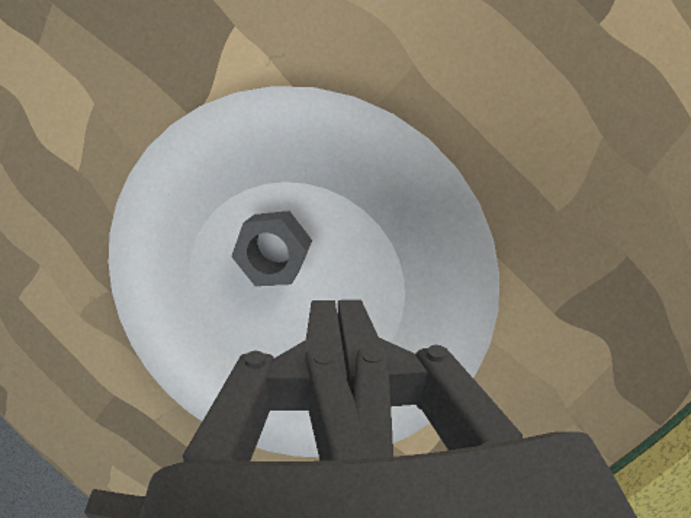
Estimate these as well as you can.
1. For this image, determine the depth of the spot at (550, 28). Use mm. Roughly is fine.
roughly 135mm
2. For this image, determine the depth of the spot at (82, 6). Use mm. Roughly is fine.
roughly 147mm
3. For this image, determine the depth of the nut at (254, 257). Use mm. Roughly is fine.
roughly 166mm
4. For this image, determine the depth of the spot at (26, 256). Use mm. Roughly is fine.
roughly 196mm
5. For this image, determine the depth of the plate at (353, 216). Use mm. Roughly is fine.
roughly 164mm
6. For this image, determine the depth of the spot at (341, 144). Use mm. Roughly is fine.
roughly 148mm
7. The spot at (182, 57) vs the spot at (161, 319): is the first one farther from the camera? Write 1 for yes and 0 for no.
0
